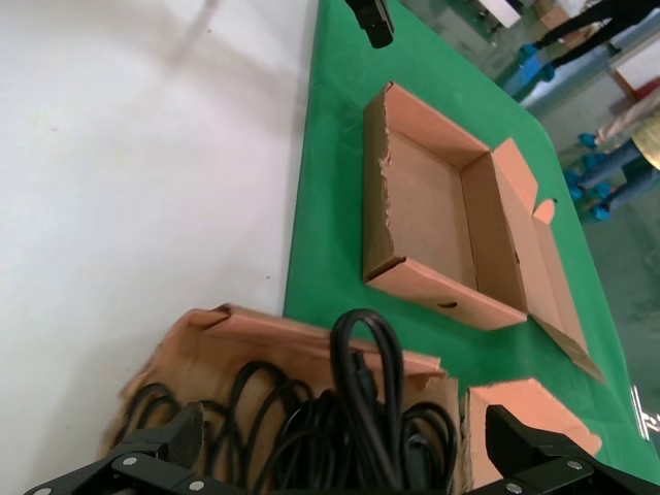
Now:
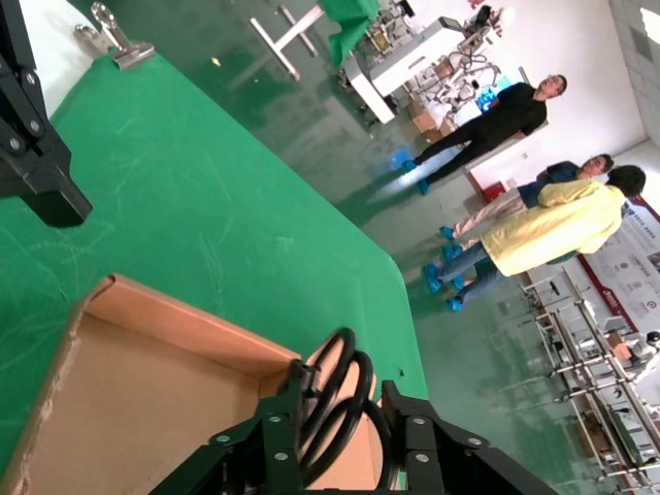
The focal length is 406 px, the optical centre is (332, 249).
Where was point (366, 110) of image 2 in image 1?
[487, 16]
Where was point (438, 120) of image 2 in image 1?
[573, 11]
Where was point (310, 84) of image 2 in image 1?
[423, 2]
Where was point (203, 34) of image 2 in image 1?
out of view
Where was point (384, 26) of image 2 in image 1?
out of view
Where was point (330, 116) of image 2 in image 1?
[447, 31]
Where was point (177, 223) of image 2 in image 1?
[394, 75]
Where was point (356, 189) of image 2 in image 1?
hidden
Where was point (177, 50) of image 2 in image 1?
out of view
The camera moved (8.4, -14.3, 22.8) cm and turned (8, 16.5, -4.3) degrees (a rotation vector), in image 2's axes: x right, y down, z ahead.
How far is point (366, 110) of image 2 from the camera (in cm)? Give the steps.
In image 1: (487, 16)
Lens distortion: small
With the camera's turn undone = (487, 16) rotated by (-8, -16.5, 4.3) degrees = (370, 105)
Disparity in y = 105 - 110 = -5 px, too small to triangulate
Depth by eye ≈ 461.6 cm
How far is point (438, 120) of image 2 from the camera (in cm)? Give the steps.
In image 1: (573, 11)
Lens distortion: small
With the camera's turn undone = (573, 11) rotated by (-8, -16.5, 4.3) degrees = (437, 115)
Disparity in y = 115 - 120 = -5 px, too small to triangulate
Depth by eye ≈ 544.1 cm
